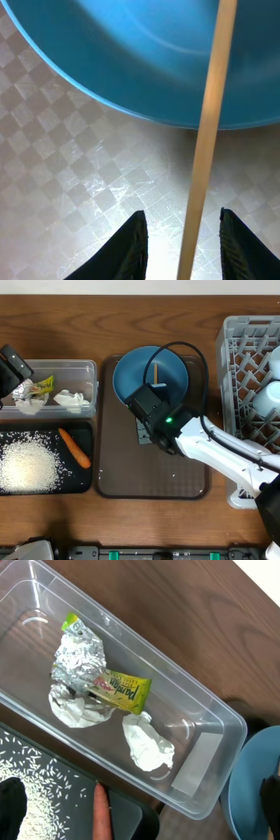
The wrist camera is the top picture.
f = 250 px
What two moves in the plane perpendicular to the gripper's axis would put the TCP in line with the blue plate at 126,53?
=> 3.0cm to the left, 5.5cm up
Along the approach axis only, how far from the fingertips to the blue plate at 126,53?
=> 7.9cm
